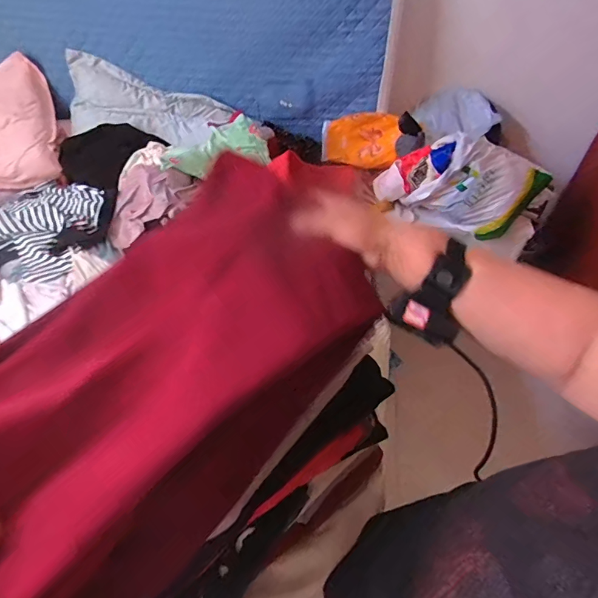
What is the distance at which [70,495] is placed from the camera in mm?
384

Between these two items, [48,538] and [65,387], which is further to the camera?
[65,387]

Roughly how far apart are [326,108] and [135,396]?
123.2cm

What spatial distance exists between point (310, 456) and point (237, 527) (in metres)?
0.156

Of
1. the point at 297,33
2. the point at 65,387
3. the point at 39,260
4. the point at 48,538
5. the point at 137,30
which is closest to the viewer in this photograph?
the point at 48,538

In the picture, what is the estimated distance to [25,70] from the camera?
145.0 cm

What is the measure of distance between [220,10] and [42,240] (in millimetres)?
923

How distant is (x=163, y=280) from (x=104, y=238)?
2.772ft

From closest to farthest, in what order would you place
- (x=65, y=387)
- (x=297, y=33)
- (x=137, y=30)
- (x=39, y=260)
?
(x=65, y=387)
(x=39, y=260)
(x=297, y=33)
(x=137, y=30)

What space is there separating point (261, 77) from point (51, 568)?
4.778 feet

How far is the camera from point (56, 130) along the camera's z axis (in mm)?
1455

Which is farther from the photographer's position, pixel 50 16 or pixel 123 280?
pixel 50 16

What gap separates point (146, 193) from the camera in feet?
4.015

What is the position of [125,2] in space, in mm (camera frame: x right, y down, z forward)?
(-585, -1001, 1375)

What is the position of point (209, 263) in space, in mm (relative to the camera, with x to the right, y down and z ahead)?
(-95, -38, 441)

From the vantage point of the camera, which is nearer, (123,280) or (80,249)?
(123,280)

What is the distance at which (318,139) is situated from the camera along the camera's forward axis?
4.810ft

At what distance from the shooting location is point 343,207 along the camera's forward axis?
447mm

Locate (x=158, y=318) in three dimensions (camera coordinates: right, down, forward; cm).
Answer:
(-14.9, 2.0, 44.2)

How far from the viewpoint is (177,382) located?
1.471 ft

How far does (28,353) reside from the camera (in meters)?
0.396

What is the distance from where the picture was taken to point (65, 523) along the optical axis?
373 mm

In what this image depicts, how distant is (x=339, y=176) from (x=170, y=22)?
2.688ft
